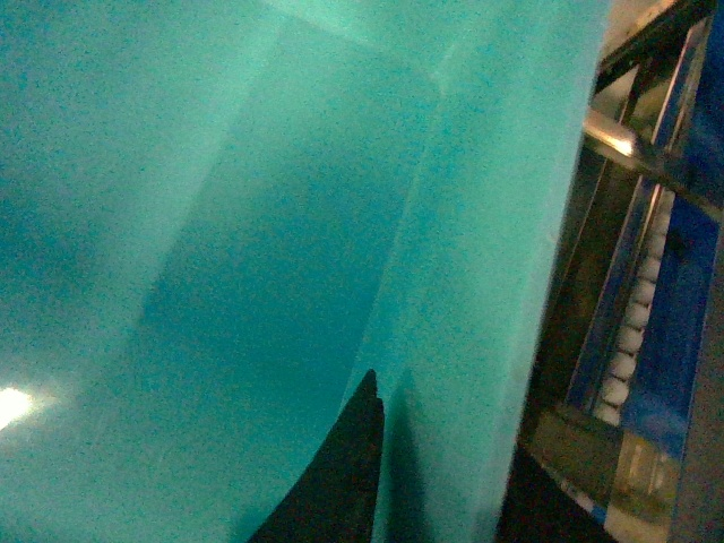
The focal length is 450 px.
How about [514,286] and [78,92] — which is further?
[78,92]

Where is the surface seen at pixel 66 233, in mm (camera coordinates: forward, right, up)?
(169, -113, 17)

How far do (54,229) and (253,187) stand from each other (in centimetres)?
7.4

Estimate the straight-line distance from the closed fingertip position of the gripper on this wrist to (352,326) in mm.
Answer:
64

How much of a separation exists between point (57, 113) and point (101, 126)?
0.047 feet

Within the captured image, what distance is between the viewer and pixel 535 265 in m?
0.065

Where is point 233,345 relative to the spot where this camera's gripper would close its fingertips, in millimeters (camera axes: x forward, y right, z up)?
(57, -56, 0)

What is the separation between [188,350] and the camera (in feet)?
0.505

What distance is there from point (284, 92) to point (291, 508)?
0.536ft

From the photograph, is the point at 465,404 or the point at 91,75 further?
the point at 91,75

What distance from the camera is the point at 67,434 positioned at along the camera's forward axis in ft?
0.506

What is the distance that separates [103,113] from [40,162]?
0.029m

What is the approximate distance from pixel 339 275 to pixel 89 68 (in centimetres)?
12.3

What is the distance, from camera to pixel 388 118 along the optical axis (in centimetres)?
18.6

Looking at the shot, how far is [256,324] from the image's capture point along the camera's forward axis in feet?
0.530

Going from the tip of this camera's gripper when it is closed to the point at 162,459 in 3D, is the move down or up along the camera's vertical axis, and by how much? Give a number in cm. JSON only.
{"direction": "down", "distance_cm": 3.7}

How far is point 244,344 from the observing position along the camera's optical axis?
15.9cm

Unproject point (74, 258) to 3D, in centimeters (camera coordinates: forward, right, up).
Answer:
(16.7, -10.9, 0.8)

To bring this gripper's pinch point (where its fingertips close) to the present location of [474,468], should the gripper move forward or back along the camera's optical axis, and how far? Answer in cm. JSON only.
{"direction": "back", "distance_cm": 3.8}

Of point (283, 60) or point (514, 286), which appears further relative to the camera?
point (283, 60)

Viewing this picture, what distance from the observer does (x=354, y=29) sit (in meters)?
0.187

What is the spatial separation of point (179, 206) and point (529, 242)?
0.478ft

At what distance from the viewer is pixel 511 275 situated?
69mm

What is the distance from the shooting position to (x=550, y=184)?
0.067 meters

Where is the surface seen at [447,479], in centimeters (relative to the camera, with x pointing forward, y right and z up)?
(7.1, 1.2, -3.1)
